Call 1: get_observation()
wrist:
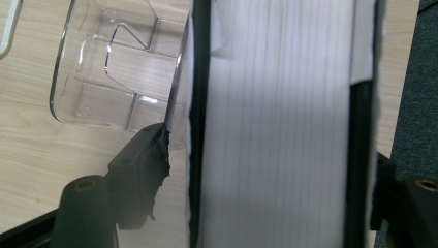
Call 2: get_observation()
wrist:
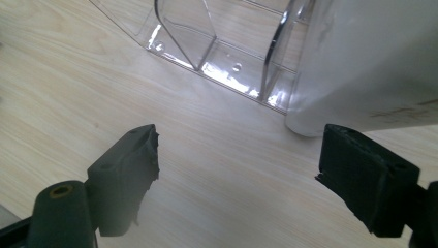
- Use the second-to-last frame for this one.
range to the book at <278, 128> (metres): 0.062
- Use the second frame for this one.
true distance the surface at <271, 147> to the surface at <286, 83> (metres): 0.071
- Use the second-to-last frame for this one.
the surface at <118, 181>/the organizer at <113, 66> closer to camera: surface at <118, 181>
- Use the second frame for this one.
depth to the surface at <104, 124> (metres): 0.278
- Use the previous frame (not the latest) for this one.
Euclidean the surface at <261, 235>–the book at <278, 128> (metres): 0.030
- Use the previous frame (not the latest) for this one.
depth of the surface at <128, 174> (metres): 0.067
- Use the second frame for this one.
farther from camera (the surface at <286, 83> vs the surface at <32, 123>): surface at <32, 123>
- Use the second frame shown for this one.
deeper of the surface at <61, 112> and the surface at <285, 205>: surface at <61, 112>
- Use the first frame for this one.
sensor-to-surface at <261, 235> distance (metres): 0.062
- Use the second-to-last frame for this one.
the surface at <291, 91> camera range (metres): 0.061
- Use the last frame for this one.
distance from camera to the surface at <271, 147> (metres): 0.239
